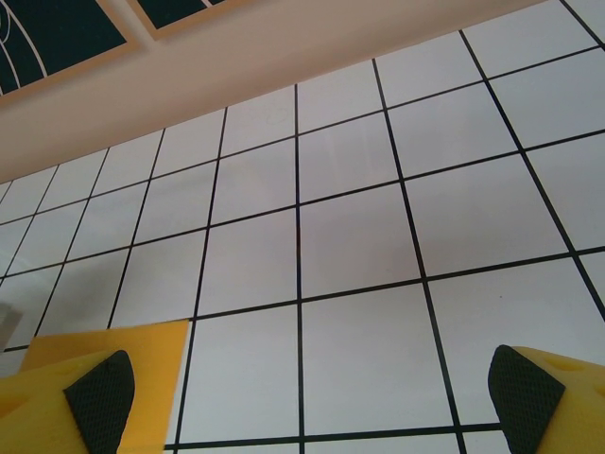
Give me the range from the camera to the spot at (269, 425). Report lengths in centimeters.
26.1 cm
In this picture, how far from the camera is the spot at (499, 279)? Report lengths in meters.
0.260 m
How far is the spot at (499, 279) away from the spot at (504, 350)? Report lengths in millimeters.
196 mm
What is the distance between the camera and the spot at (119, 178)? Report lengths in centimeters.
50.1 cm
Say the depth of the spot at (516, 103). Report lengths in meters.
0.338 m
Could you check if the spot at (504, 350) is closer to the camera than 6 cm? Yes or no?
no
